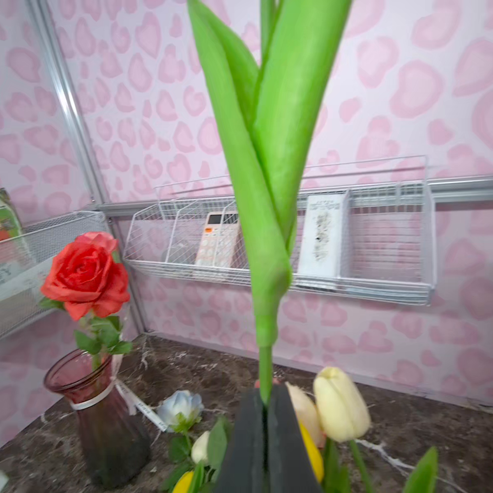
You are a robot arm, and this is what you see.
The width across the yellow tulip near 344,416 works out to 33 millimeters.
